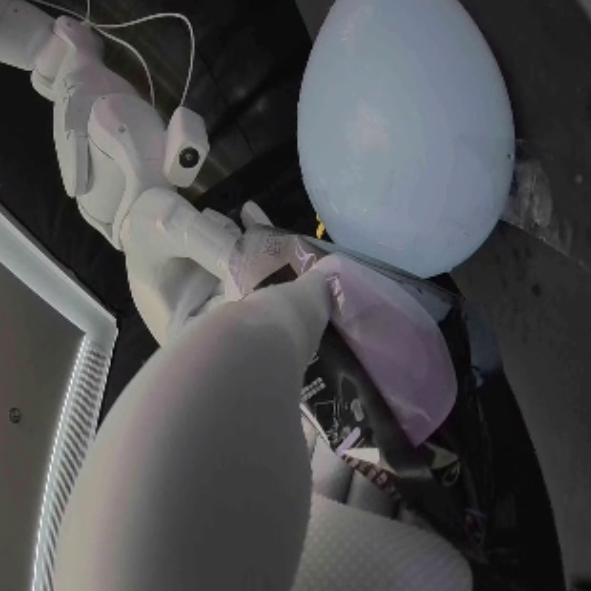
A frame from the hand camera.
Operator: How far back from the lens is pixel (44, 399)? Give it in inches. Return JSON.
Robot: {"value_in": 36.2}
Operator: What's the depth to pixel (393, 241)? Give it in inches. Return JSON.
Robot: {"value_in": 6.7}
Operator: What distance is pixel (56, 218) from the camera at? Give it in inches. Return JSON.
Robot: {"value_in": 42.6}
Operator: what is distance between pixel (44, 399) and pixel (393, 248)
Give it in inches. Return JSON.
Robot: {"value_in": 66.0}
